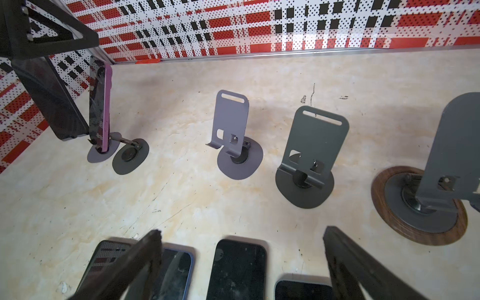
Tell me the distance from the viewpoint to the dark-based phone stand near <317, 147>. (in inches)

7.7

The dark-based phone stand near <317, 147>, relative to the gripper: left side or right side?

right

